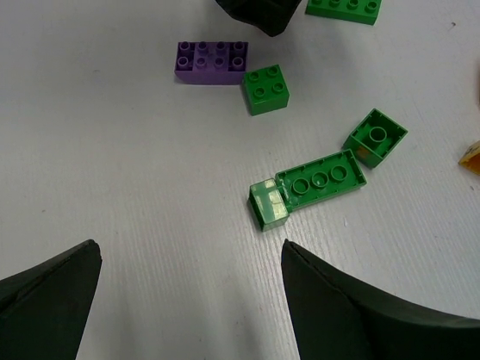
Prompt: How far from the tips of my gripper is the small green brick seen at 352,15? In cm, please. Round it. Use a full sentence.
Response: From the end effector fingertips to the small green brick seen at 352,15 it is 29 cm.

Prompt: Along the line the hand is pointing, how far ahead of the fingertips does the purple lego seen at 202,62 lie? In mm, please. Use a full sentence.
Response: Along where the gripper points, the separation between its tips and the purple lego seen at 202,62 is 209 mm.

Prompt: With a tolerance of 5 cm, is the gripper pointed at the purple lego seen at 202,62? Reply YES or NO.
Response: YES.

